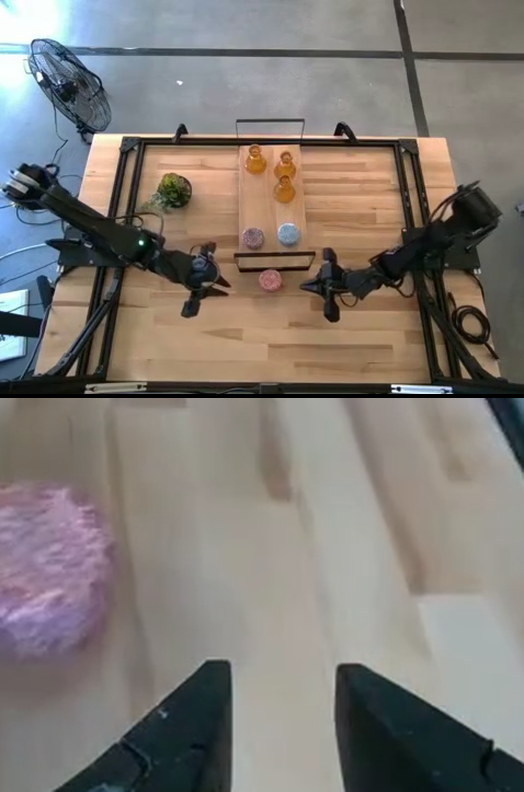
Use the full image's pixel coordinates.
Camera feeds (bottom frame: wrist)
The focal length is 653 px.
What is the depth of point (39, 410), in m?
0.325
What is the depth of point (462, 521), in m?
0.339
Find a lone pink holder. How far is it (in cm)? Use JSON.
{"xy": [26, 567], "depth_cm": 22.9}
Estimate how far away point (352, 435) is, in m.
0.362
